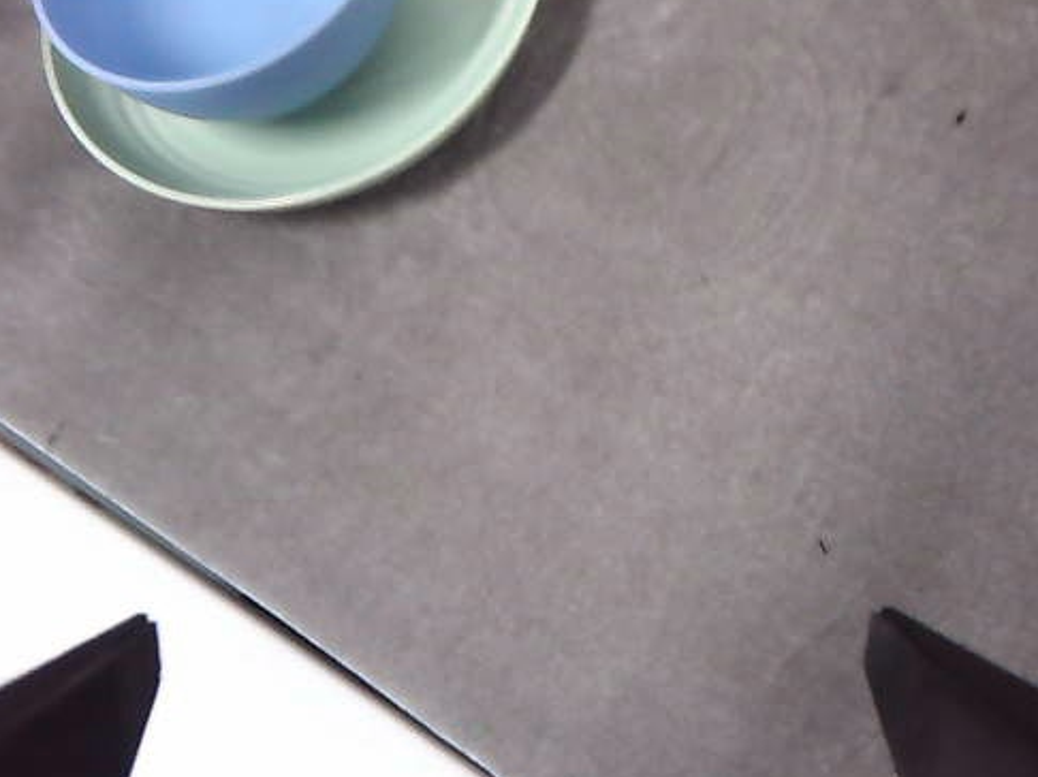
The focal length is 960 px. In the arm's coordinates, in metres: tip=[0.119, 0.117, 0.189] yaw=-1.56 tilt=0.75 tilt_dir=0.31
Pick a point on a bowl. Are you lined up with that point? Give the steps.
Bowl: at (218, 1)
Where the gripper would land if lowered vertically: (666, 704)
Error right in the picture ≈ -0.161 m
Error up in the picture ≈ 0.266 m
Picture right, in the arm's axes = (cos(yaw), sin(yaw)) = (cos(-1.56), sin(-1.56)) = (0.011, -1.000)
Picture up, in the arm's axes = (-sin(yaw), cos(yaw)) = (1.000, 0.011)
Move = error right × picture right + error up × picture up = -0.161 × (0.011, -1.000) + 0.266 × (1.000, 0.011) = (0.264, 0.164) m
Target = tip + move = (0.119, 0.117) + (0.264, 0.164) = (0.383, 0.281) m
Length of the move = √(0.264² + 0.164²) = 0.311 m
Lined up (within 0.02 m)? 0.311 ≥ 0.02, so no
